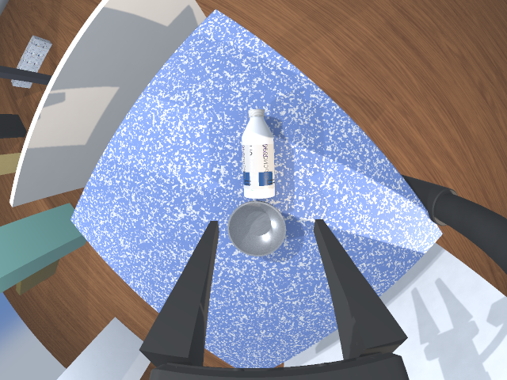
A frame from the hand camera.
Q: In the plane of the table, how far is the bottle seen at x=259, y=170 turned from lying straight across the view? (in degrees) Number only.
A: 88
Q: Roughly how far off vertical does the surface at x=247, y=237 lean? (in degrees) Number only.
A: 51
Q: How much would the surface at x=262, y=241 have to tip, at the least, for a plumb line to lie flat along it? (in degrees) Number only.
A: 51
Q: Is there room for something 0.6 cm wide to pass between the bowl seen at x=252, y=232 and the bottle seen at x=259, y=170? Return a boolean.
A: true
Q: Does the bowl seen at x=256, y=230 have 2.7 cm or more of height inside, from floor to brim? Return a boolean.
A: true
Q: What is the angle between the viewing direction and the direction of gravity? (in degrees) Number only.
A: 12
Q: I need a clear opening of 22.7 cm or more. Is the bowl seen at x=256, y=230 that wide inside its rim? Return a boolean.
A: false
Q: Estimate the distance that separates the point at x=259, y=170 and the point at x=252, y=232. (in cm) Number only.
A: 14.8
